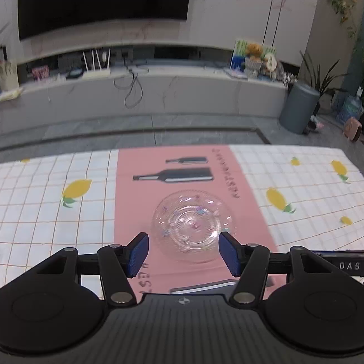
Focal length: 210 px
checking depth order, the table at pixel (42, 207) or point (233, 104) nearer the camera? The table at pixel (42, 207).
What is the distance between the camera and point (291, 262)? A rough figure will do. 8 cm.
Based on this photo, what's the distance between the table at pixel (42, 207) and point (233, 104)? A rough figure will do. 148 cm.
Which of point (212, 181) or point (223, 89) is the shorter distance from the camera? Point (212, 181).
